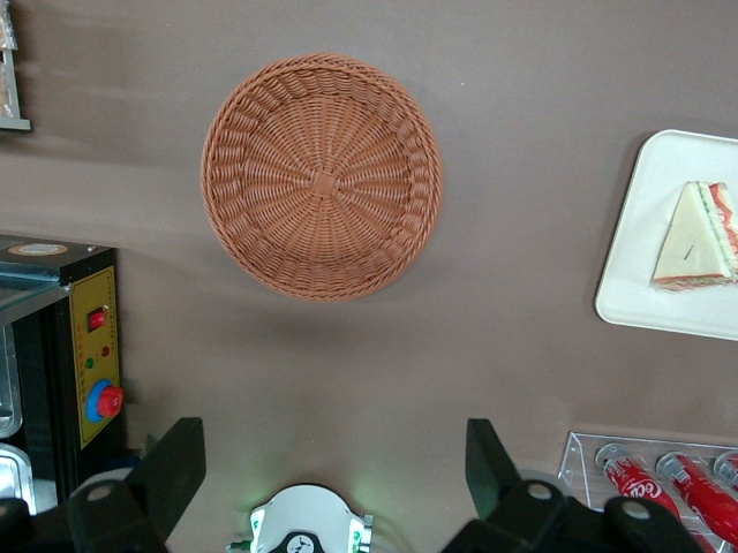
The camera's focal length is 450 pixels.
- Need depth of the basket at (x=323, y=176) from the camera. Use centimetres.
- Its depth is about 57.8 cm.
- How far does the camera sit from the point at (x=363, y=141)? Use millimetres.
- The point at (x=363, y=141) sits about 565 mm away.
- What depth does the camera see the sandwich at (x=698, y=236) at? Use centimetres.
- The camera is 54.9 cm from the sandwich at (x=698, y=236).
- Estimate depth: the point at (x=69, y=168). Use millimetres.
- The depth is 592 mm.
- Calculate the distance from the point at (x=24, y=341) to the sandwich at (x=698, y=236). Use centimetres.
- I'd say 81.9 cm.
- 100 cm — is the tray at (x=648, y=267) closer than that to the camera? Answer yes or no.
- yes
